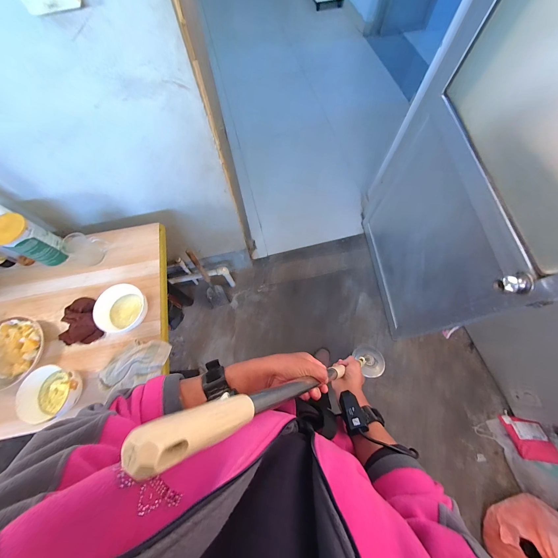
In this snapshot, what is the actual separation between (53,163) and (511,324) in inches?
76.96

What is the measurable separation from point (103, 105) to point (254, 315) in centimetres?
109.6

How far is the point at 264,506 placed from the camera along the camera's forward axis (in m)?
0.196

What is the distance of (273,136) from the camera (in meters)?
1.954

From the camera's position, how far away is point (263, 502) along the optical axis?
0.199 meters

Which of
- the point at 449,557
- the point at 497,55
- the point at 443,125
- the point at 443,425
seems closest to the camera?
the point at 449,557

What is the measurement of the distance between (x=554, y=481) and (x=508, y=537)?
35.7cm

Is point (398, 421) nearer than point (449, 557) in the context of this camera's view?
No

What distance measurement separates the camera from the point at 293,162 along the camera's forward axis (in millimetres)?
1939

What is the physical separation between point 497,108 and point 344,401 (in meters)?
0.932

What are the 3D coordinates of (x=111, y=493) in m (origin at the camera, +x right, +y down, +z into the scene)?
(-0.124, 0.158, 0.175)

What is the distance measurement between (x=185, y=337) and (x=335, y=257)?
1.010 meters

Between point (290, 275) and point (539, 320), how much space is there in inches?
46.95

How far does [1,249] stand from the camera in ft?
2.333

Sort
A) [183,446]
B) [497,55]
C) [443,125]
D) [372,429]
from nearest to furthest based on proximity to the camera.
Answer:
1. [183,446]
2. [372,429]
3. [497,55]
4. [443,125]

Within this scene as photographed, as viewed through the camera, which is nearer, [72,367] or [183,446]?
[183,446]

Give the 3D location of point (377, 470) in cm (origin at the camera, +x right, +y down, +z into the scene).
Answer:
(14.7, 28.6, 35.4)

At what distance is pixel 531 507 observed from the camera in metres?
0.961

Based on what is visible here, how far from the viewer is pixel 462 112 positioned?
0.775m

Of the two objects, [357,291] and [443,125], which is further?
[357,291]

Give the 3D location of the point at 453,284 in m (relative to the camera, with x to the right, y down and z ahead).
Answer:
(0.635, 0.021, 0.861)

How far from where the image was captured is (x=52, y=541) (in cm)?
14.3

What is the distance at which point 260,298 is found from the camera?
1.456 meters
